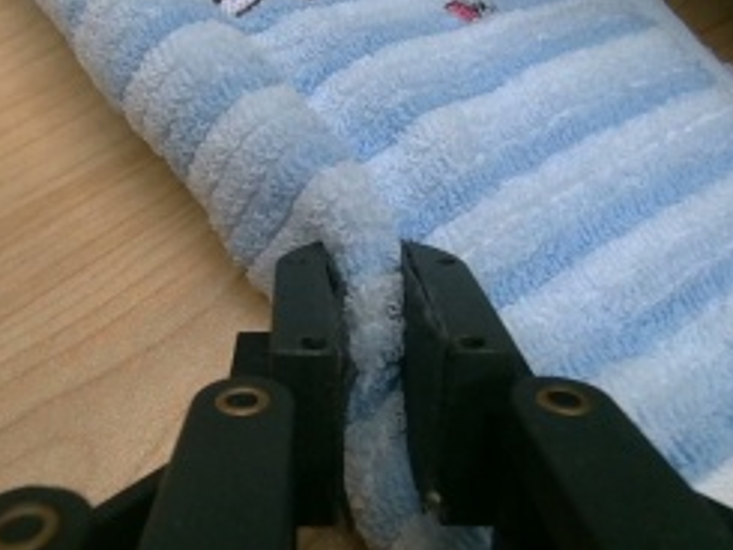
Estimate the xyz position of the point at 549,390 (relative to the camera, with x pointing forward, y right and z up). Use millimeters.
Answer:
(73, 20, -13)

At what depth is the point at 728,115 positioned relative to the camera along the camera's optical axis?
149mm

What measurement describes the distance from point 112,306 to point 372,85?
0.06 meters

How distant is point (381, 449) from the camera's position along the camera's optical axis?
8.6 centimetres

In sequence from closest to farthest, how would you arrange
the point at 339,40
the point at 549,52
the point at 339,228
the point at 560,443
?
the point at 560,443 → the point at 339,228 → the point at 339,40 → the point at 549,52

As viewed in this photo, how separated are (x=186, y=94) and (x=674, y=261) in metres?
0.09

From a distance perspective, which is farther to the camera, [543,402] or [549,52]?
[549,52]

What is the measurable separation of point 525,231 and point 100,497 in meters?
0.08

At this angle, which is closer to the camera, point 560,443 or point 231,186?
point 560,443

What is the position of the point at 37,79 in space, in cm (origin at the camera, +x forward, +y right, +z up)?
(12.9, -6.9, 4.1)

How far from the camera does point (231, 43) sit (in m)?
0.10

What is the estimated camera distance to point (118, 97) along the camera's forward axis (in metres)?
0.10

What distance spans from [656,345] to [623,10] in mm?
97

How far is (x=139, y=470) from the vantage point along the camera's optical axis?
0.319 feet

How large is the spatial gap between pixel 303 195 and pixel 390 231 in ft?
0.05

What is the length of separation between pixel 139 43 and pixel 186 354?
51mm

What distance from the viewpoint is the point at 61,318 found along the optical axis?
0.346 ft

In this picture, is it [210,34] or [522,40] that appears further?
[522,40]

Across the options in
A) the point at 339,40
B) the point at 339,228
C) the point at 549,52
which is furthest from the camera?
the point at 549,52

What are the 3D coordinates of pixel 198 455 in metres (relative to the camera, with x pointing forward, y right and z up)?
(0.060, -0.016, -0.017)

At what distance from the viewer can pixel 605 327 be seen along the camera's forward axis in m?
0.10

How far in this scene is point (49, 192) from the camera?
11.6 centimetres

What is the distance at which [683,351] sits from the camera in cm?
10.6
